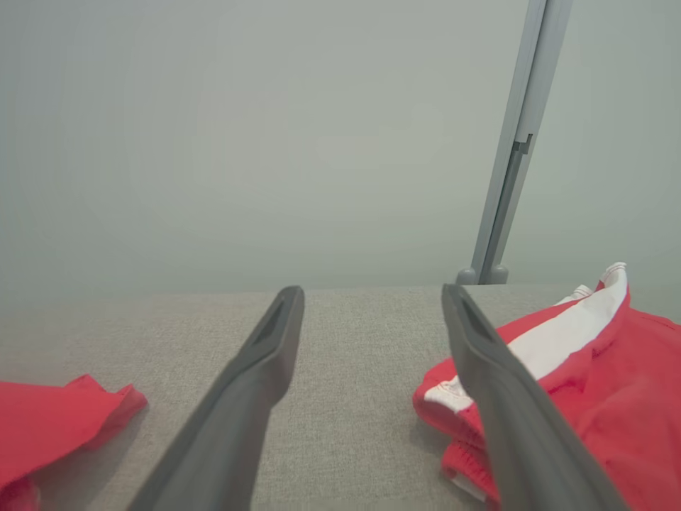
Operator: is the camera less than 4.3 in away from the spot at (646, 433)
Robot: No
Operator: whats closer to the camera the spot at (279, 380) or the spot at (340, 220)
Reply in plain English.
Robot: Looking at the spot at (279, 380) and the spot at (340, 220), what sits nearer the lens is the spot at (279, 380).
Operator: camera distance: the spot at (440, 392) less than the spot at (621, 304)?
Robot: Yes
Operator: What distance separates the spot at (279, 380) from the spot at (440, 392)? Reply in plain English.
Robot: Straight-line distance, the spot at (279, 380) to the spot at (440, 392): 5 in.
Operator: From this vantage point, how far off is the spot at (144, 38)? Reply in plain English.
Robot: Seen from the camera, the spot at (144, 38) lies at a depth of 19 in.
Operator: From the camera, how far is the spot at (491, 273)? Reply in plain English.
Robot: The depth of the spot at (491, 273) is 28 in.
